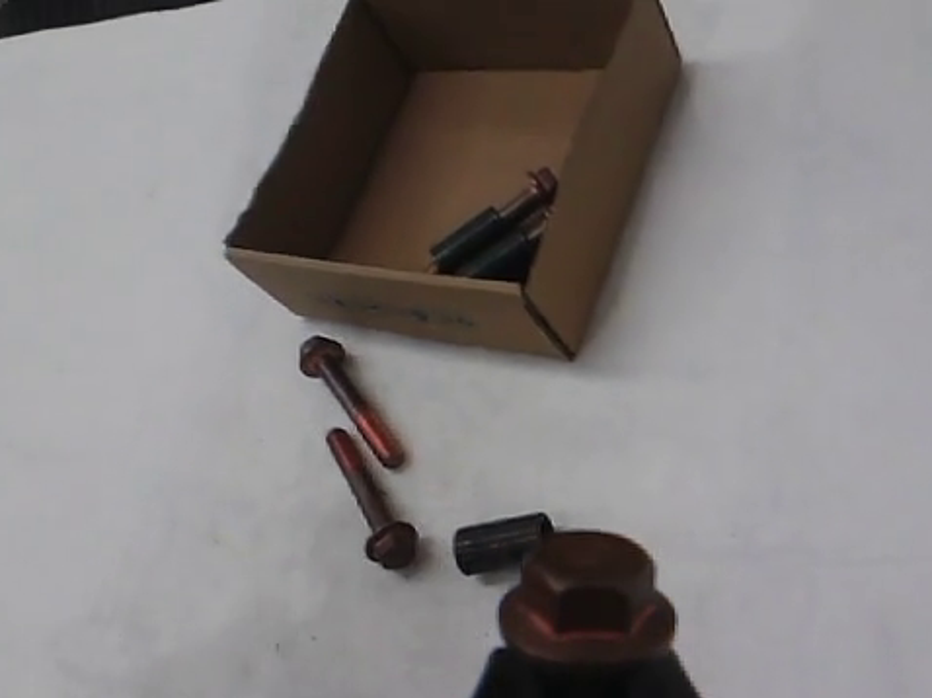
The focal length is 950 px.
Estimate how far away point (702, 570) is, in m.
0.327
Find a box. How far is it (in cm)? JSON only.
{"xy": [404, 307], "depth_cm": 38.2}
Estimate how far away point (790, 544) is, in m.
0.320
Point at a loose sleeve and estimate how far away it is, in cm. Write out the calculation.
Location: (502, 542)
Endpoints: (498, 519), (510, 570)
Size in the image = √((510 - 498)² + (570 - 519)²) = 52 px
True size ≈ 2.0 cm
Distance from the camera = focal length · true size / size in the image = 950 · 2.0 / 52 = 36.5 cm
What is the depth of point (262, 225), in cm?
41.1
